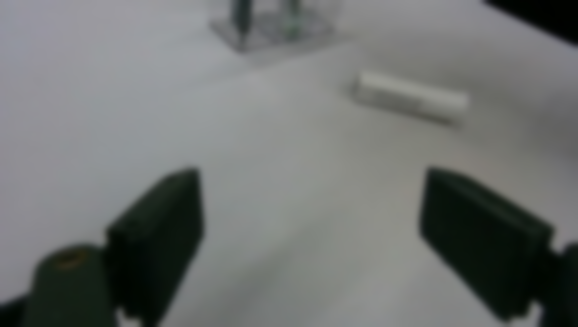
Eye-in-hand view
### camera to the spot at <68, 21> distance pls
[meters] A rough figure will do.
About 0.25 m from the camera.

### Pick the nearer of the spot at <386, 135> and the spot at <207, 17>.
That would be the spot at <386, 135>.

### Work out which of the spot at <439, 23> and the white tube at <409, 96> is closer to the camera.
I'd say the white tube at <409, 96>.

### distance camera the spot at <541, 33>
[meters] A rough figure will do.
The depth is 0.45 m.

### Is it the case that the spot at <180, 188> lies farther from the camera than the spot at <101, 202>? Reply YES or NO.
NO.

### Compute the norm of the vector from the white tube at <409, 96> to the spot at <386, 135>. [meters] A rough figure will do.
Somewhere around 0.04 m.

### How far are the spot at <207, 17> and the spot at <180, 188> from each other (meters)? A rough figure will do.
Roughly 0.27 m in a straight line.

